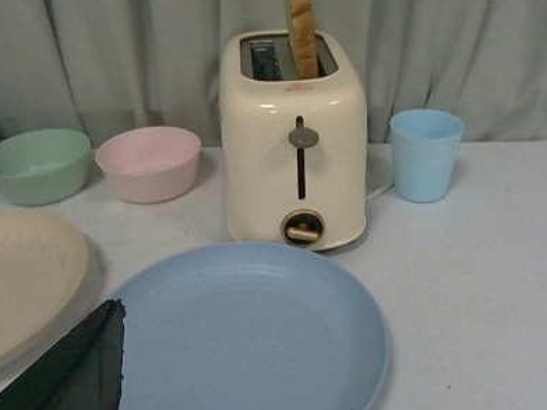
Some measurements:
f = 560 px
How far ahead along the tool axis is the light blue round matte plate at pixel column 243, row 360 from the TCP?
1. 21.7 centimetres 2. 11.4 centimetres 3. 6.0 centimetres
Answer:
1
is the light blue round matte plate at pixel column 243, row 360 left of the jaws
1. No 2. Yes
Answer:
2
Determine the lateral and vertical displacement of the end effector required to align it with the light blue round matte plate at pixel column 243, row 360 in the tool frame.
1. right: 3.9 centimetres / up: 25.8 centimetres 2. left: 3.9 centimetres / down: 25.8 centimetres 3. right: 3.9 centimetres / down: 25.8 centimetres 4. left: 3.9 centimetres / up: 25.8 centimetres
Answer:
2
